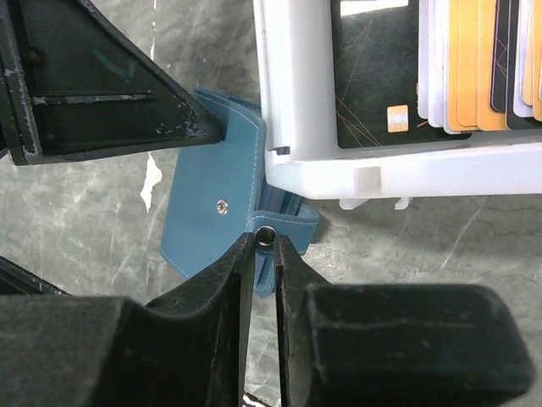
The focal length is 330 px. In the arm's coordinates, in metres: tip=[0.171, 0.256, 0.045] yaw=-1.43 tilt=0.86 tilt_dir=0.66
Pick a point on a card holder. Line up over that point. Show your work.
Card holder: pixel (218, 188)
Where the gripper would land: (271, 238)
Error right in the image ~ -0.041 m
Error up in the image ~ 0.018 m
Image right, in the arm's axes = (cos(yaw), sin(yaw)) = (cos(-1.43), sin(-1.43)) = (0.140, -0.990)
Image up, in the arm's axes = (-sin(yaw), cos(yaw)) = (0.990, 0.140)
Move = error right * image right + error up * image up = -0.041 * (0.140, -0.990) + 0.018 * (0.990, 0.140) = (0.012, 0.043) m
New position = tip + move = (0.171, 0.256) + (0.012, 0.043) = (0.183, 0.299) m
Length of the move = sqrt(0.012**2 + 0.043**2) = 0.045 m
Lined up before the move (within 0.02 m)? 0.045 >= 0.02, so no
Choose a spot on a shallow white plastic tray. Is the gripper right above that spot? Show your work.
Shallow white plastic tray: pixel (500, 163)
Where the gripper would land: (271, 238)
Error right in the image ~ 0.080 m
Error up in the image ~ 0.037 m
Image right, in the arm's axes = (cos(yaw), sin(yaw)) = (cos(-1.43), sin(-1.43)) = (0.140, -0.990)
Image up, in the arm's axes = (-sin(yaw), cos(yaw)) = (0.990, 0.140)
Move = error right * image right + error up * image up = 0.080 * (0.140, -0.990) + 0.037 * (0.990, 0.140) = (0.048, -0.074) m
New position = tip + move = (0.171, 0.256) + (0.048, -0.074) = (0.219, 0.182) m
Length of the move = sqrt(0.048**2 + (-0.074)**2) = 0.088 m
Lined up (within 0.02 m)? 0.088 >= 0.02, so no
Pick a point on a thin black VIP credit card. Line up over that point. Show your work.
Thin black VIP credit card: pixel (375, 42)
Where the gripper would land: (271, 238)
Error right in the image ~ 0.035 m
Error up in the image ~ 0.085 m
Image right, in the arm's axes = (cos(yaw), sin(yaw)) = (cos(-1.43), sin(-1.43)) = (0.140, -0.990)
Image up, in the arm's axes = (-sin(yaw), cos(yaw)) = (0.990, 0.140)
Move = error right * image right + error up * image up = 0.035 * (0.140, -0.990) + 0.085 * (0.990, 0.140) = (0.089, -0.023) m
New position = tip + move = (0.171, 0.256) + (0.089, -0.023) = (0.260, 0.233) m
Length of the move = sqrt(0.089**2 + (-0.023)**2) = 0.092 m
Lined up before the move (within 0.02 m)? 0.092 >= 0.02, so no
